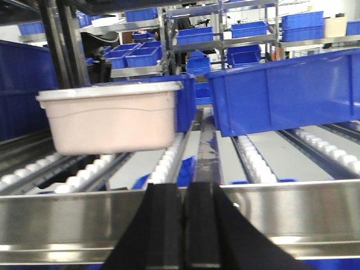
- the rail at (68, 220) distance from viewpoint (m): 0.355
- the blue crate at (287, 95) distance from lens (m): 0.667
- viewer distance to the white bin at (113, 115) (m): 0.577
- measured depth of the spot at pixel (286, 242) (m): 0.336
